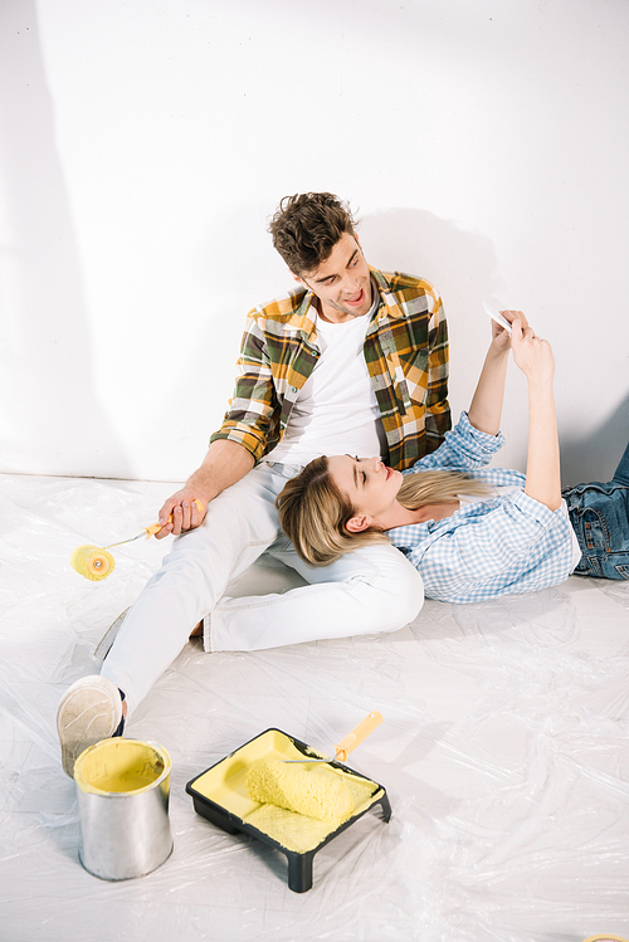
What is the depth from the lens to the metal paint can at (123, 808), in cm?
96.2
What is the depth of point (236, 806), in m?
1.054
